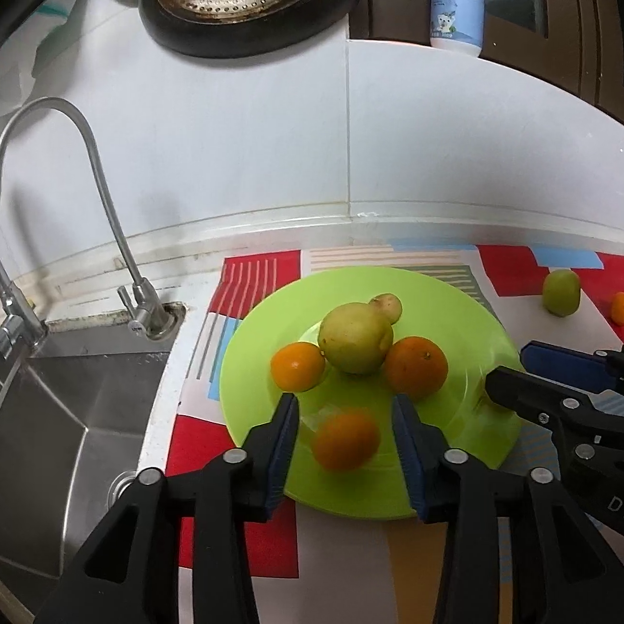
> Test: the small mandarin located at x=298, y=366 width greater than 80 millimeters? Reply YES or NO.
NO.
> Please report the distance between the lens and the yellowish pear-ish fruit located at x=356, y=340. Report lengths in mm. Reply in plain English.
The camera sees the yellowish pear-ish fruit located at x=356, y=340 at a depth of 186 millimeters.
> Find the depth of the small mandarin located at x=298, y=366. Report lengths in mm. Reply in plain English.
The small mandarin located at x=298, y=366 is at a depth of 184 millimeters.
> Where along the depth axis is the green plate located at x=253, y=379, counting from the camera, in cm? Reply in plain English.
The estimated depth of the green plate located at x=253, y=379 from the camera is 19.6 centimeters.
